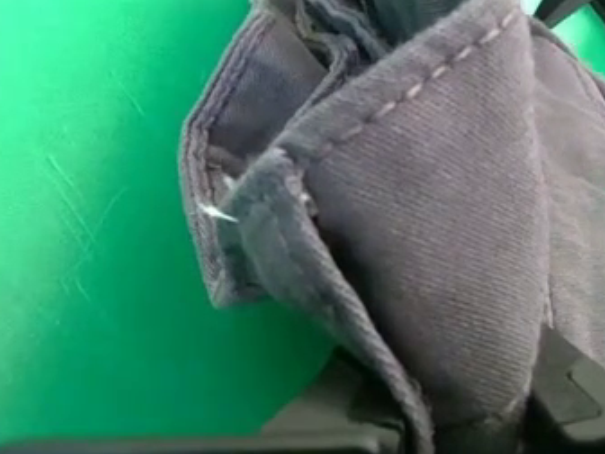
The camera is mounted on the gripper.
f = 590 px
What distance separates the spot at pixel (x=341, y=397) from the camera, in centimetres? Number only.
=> 6.5
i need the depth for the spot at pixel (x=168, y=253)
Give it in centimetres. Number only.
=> 15.1
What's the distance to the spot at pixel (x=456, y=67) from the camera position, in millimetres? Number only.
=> 72
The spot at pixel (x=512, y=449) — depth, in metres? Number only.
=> 0.069
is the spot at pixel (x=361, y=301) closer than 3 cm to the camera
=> no
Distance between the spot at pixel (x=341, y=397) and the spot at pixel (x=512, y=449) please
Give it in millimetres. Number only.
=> 23
